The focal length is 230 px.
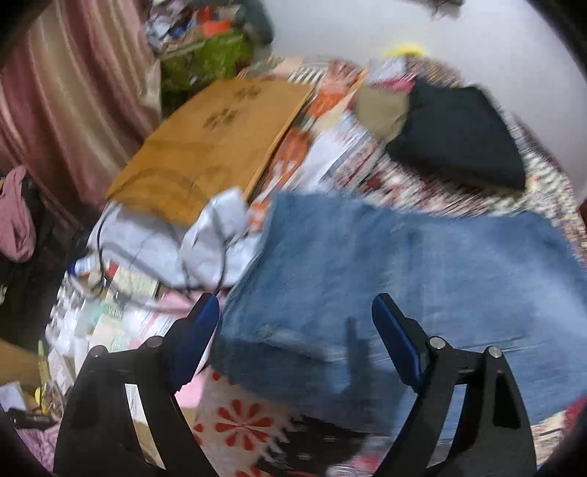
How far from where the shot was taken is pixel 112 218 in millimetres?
418

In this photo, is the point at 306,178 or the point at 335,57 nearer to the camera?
the point at 306,178

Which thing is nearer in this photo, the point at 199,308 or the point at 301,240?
the point at 199,308

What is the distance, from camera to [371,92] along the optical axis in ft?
1.183

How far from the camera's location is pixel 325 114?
46.3cm

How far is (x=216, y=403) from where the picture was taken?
0.397ft

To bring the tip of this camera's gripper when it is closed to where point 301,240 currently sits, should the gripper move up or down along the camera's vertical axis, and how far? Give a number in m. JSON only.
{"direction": "up", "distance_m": 0.032}

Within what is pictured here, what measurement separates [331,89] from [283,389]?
2.542 ft

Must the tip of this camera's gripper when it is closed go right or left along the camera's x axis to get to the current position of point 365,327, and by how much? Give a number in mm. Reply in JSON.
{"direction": "right", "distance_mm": 46}

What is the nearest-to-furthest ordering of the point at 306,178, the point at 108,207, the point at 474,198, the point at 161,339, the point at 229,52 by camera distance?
the point at 161,339 < the point at 306,178 < the point at 474,198 < the point at 108,207 < the point at 229,52

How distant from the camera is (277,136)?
39.2cm

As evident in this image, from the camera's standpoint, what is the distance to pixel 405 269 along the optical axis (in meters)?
0.152

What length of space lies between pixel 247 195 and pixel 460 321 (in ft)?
1.000

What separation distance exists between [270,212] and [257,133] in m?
0.293

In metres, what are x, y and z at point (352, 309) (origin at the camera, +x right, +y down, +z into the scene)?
(0.038, 0.048, 0.139)

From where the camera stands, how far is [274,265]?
14.9 cm

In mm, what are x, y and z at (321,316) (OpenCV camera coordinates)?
(17, 50, 133)

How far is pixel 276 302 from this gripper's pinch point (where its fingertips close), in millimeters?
13

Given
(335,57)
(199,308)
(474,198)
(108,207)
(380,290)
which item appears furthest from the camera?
(335,57)

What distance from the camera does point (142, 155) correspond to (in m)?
0.390

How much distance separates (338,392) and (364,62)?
151.6 cm

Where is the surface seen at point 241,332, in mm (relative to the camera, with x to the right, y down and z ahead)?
(-31, 57, 121)

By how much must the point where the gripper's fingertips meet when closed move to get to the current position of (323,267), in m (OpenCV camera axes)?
(0.019, -0.014, 0.020)

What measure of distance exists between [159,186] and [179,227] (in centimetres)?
10.2

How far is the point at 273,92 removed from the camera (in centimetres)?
49.2

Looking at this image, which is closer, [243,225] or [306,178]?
[306,178]

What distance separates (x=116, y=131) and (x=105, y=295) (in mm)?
1017
